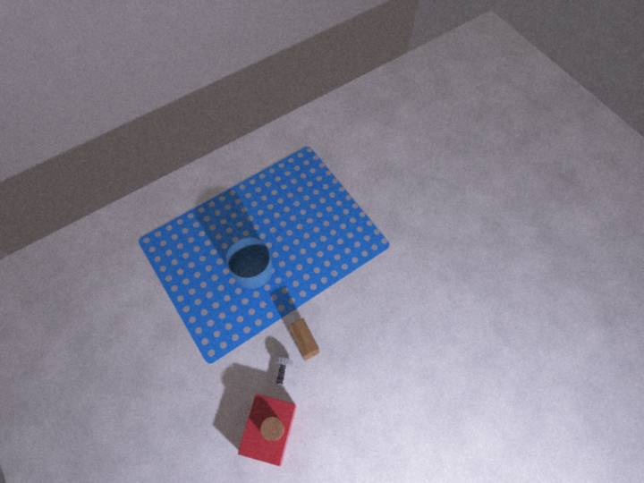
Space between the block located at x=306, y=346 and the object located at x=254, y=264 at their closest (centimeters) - 9 centimetres
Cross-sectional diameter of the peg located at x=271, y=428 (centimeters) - 3 centimetres
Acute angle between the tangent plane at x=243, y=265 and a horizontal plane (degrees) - 0 degrees
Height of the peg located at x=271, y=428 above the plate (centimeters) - 2 centimetres
